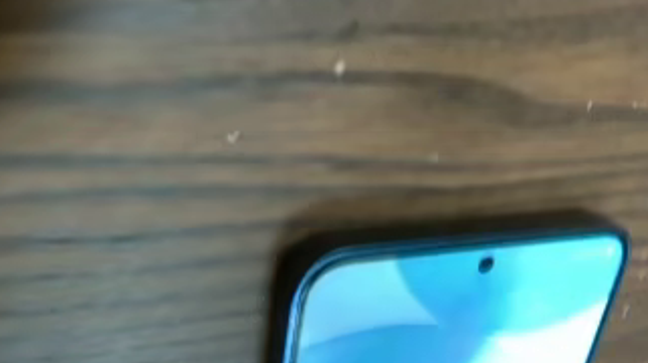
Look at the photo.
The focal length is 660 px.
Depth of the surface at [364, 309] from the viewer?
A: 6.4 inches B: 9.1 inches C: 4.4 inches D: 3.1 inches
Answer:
C: 4.4 inches
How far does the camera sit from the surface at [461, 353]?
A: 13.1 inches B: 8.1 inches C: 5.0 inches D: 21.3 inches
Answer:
C: 5.0 inches
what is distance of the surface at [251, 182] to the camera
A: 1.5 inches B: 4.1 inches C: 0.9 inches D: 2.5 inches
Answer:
B: 4.1 inches
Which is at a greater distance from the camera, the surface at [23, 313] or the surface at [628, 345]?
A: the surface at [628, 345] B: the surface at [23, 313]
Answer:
A: the surface at [628, 345]
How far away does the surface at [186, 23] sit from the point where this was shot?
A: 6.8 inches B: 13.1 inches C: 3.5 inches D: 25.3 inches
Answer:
C: 3.5 inches
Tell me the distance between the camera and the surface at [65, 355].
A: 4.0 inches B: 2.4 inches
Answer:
A: 4.0 inches
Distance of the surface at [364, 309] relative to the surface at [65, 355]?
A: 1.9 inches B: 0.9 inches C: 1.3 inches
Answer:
A: 1.9 inches
